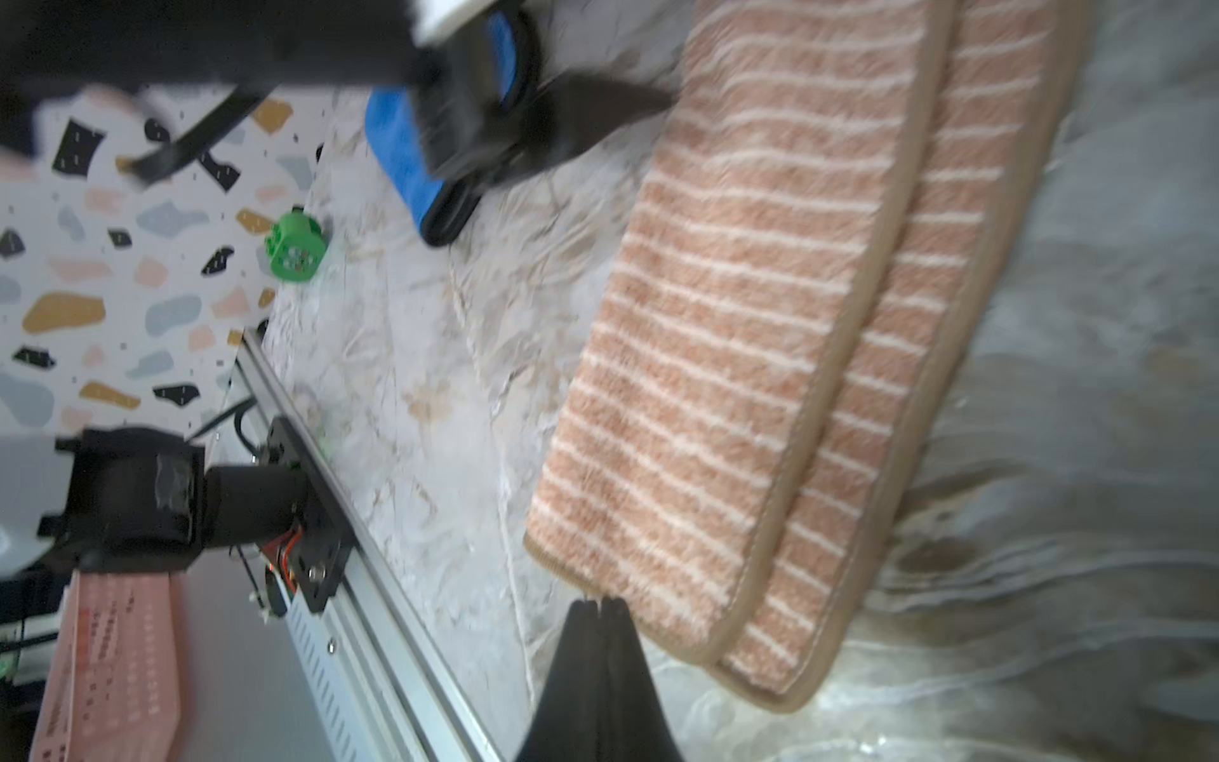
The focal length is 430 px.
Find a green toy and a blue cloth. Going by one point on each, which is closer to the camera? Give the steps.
Green toy: at (294, 249), depth ≈ 42.8 cm
Blue cloth: at (387, 117), depth ≈ 34.2 cm
Comparison: 34.2 < 42.8
Closer: blue cloth
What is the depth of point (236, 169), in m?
0.505
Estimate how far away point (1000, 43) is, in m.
0.136
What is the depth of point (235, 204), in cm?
51.8
